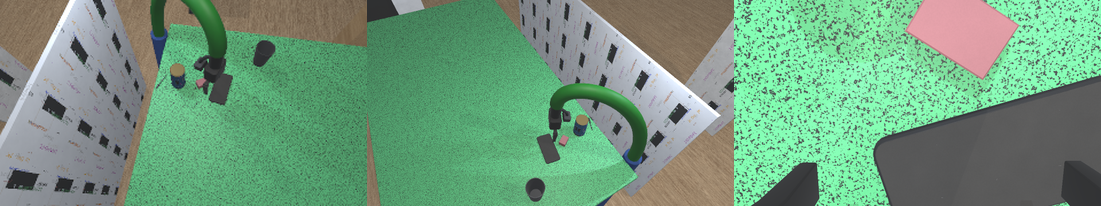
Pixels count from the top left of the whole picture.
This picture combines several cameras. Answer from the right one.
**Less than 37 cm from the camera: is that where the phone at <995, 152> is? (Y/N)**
Y

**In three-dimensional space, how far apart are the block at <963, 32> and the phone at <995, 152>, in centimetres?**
approximately 8.0 cm

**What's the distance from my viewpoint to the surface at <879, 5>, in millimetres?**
approximately 180 mm

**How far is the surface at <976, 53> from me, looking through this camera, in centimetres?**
approximately 16.3 cm

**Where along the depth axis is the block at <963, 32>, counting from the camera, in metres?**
approximately 0.160 m

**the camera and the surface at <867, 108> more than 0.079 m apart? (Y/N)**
Y

